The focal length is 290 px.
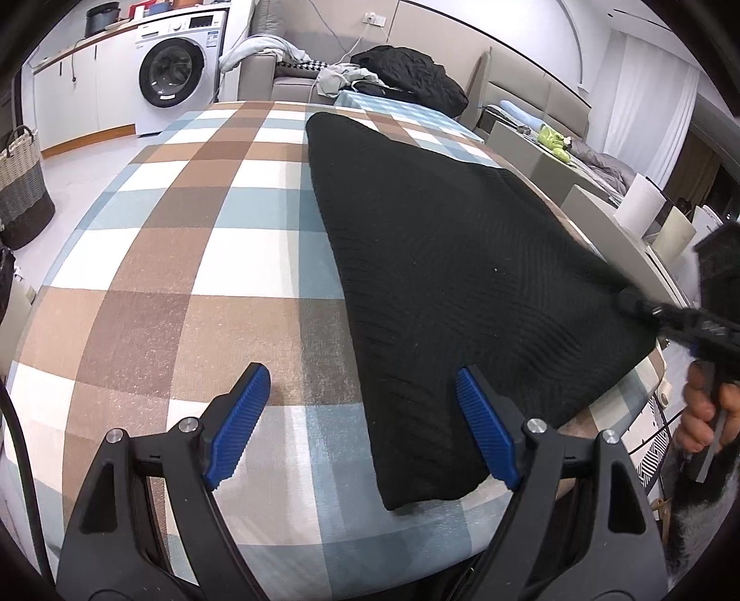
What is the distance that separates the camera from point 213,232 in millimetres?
202

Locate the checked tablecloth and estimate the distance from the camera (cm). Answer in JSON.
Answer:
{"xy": [184, 277], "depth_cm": 16.6}

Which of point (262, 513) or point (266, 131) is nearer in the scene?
point (262, 513)

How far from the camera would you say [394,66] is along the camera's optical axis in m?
1.55

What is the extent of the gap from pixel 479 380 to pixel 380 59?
221.1 cm

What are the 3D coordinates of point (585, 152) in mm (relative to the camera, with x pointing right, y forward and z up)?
(2338, 2003, 1430)

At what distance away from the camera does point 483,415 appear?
85 mm

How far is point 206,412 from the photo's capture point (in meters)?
0.08

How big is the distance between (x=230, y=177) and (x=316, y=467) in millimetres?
280

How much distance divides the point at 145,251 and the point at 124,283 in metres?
0.04

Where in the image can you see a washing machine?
[173, 78]

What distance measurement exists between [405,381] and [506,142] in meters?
1.22

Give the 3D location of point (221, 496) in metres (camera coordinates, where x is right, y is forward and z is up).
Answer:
(-0.062, 0.089, -0.092)

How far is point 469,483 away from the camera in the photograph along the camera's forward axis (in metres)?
0.09

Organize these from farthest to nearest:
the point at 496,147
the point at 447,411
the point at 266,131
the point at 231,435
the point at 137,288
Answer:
the point at 496,147
the point at 266,131
the point at 137,288
the point at 447,411
the point at 231,435

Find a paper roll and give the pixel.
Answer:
[643,208]

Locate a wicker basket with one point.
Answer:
[20, 184]

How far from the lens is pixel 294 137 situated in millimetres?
376

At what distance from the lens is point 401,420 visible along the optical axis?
0.10m

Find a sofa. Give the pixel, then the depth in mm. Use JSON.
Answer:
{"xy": [294, 82], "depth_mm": 1463}

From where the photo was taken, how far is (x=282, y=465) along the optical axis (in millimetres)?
108

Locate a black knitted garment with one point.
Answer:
[440, 258]
